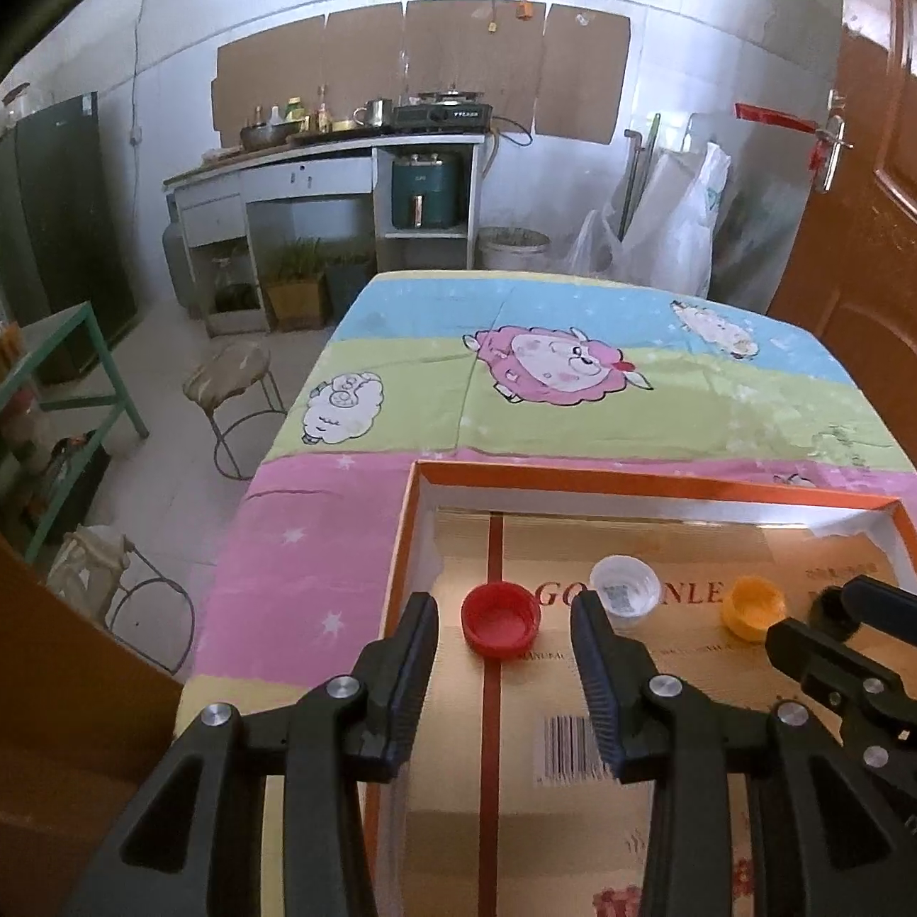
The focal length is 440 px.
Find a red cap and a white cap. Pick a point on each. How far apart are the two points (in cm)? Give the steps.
Red cap: pixel (499, 621), depth ~ 16.6 cm
White cap: pixel (625, 582), depth ~ 17.6 cm
Offset in the image plane ~ 5.4 cm
Depth offset = 17.6 - 16.6 = 1.0 cm
Straight-line distance = sqrt(offset in the image plane**2 + depth offset**2) = sqrt(5.4**2 + 1.0**2) = 5.5 cm
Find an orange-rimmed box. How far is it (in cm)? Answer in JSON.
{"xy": [655, 483], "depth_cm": 19.3}
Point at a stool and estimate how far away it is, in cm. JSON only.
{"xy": [229, 364], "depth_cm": 90.5}
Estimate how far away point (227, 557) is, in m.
0.179
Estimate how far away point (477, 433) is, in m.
0.249
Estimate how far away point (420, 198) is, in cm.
123.0
